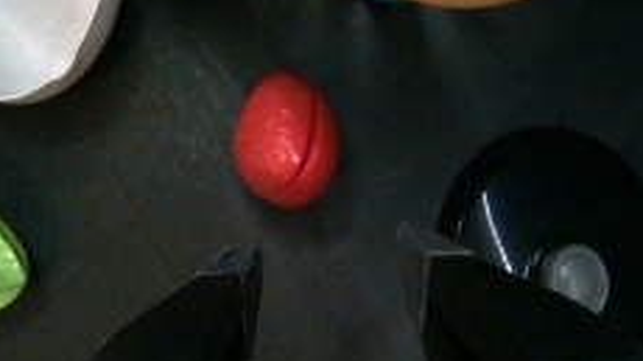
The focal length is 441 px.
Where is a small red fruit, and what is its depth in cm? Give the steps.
Pixel: (286, 141)
Edge pixels: (238, 117), (337, 167)
Apparent span = sqrt((337 - 238)**2 + (167 - 117)**2) = 111 px
Actual span ~ 5.1 cm
Depth = focal length * actual span / apparent span = 441 * 5.1 / 111 = 20.3 cm
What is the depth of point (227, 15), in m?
0.25
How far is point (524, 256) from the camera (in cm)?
22.1
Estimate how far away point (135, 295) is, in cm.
23.8
